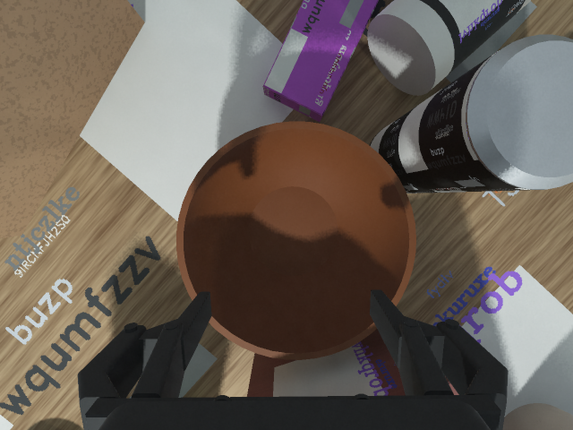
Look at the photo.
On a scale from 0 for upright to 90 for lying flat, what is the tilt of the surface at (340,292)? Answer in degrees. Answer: around 34 degrees
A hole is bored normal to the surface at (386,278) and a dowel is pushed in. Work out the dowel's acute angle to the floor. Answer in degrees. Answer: around 12 degrees
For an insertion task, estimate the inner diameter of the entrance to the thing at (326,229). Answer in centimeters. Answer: around 12.8 centimetres
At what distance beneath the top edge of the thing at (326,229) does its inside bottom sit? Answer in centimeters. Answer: around 5.9 centimetres
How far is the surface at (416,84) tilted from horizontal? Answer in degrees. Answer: around 90 degrees
